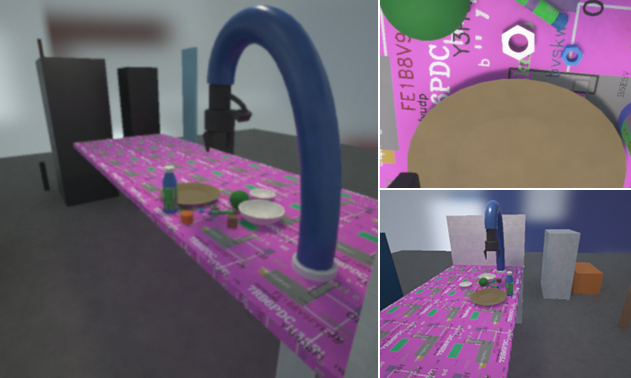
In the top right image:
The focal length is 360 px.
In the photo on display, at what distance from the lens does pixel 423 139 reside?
1.106 ft

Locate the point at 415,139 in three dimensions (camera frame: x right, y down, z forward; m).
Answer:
(-0.084, 0.043, 0.335)

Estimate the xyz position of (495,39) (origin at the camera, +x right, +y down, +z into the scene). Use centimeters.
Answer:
(-0.9, -4.6, 30.5)

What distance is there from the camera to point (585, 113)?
315mm

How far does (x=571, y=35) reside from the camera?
299mm

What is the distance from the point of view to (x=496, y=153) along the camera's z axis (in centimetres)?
35.5

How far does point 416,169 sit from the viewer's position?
35.4cm

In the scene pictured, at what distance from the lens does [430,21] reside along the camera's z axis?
238 millimetres

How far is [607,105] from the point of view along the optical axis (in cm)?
32.8

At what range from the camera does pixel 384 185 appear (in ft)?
1.274

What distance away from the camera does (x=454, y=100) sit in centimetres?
31.4
